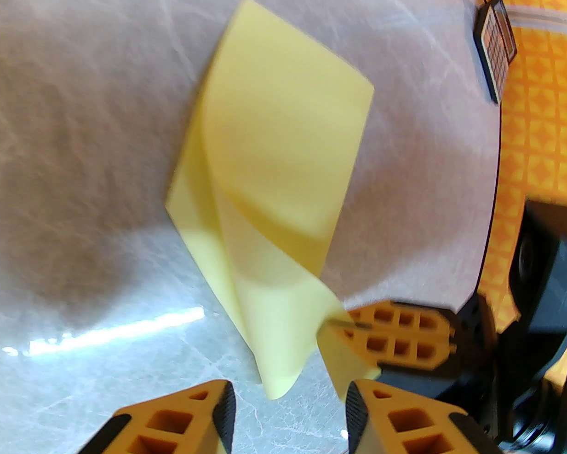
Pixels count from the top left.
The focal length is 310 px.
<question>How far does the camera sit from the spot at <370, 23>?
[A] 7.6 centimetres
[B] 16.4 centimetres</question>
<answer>B</answer>
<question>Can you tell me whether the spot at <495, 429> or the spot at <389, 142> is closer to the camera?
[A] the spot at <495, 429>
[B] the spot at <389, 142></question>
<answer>A</answer>
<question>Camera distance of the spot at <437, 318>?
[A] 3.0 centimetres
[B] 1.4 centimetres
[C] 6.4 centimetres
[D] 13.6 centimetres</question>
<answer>D</answer>
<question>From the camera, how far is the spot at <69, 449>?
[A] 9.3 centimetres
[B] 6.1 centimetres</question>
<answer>A</answer>
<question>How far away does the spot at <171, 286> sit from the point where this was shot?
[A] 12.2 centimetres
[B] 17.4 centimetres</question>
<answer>A</answer>
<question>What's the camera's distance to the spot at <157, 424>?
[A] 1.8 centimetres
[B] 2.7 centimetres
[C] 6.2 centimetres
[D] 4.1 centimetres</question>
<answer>C</answer>
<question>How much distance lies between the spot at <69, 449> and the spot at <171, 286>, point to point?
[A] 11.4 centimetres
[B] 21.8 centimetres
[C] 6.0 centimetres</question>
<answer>A</answer>
